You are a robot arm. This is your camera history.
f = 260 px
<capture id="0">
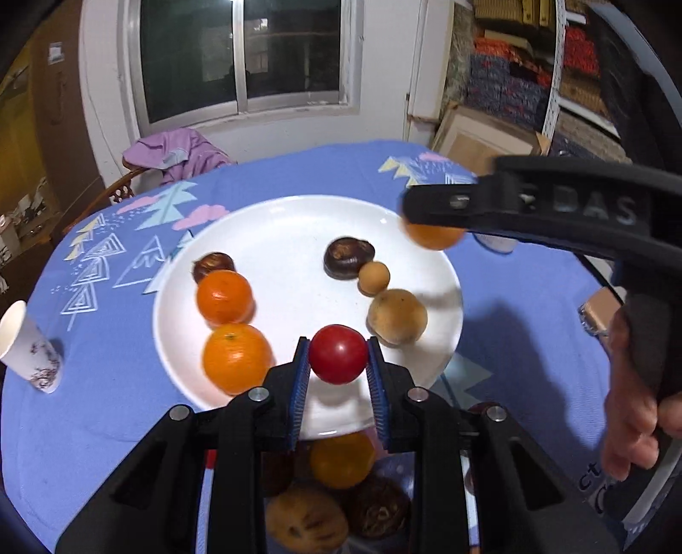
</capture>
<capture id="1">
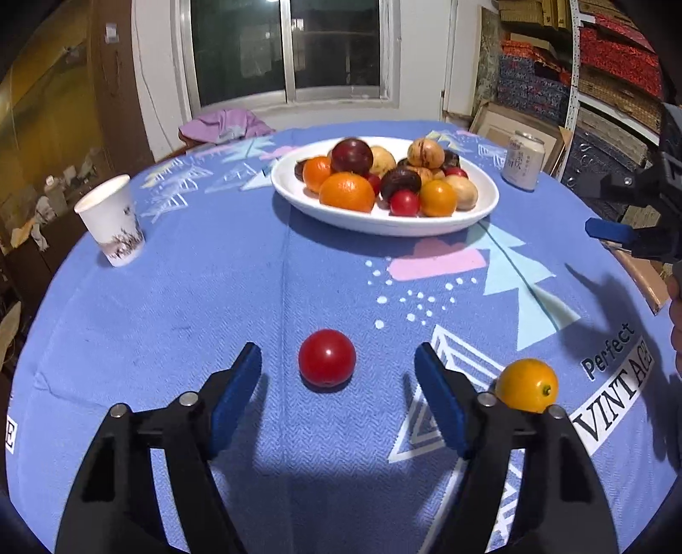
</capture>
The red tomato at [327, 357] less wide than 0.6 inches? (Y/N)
N.

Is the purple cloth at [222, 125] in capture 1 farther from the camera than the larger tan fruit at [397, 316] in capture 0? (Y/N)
Y.

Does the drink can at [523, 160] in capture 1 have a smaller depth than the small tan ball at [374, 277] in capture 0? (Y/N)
N.

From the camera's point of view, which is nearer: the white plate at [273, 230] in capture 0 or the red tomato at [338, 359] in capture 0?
The red tomato.

